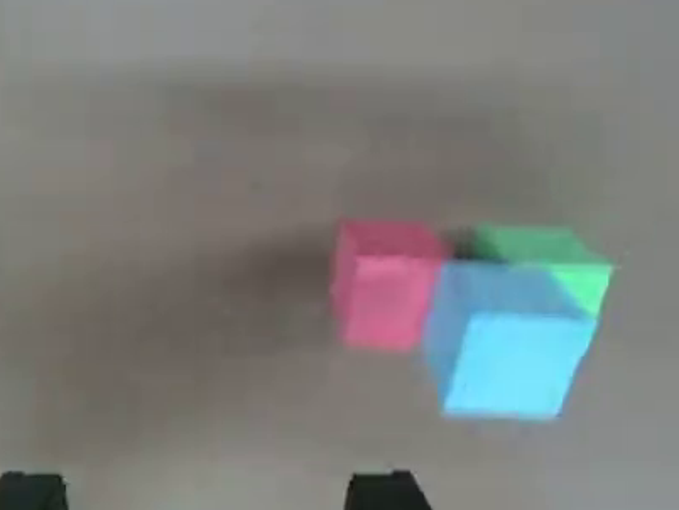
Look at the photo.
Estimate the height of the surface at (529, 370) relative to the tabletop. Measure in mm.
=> Measured up from the tabletop, the surface at (529, 370) is at 118 mm.
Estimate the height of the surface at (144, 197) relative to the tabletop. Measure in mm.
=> Measured up from the tabletop, the surface at (144, 197) is at 0 mm.
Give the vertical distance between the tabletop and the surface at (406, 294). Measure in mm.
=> Measured up from the tabletop, the surface at (406, 294) is at 58 mm.
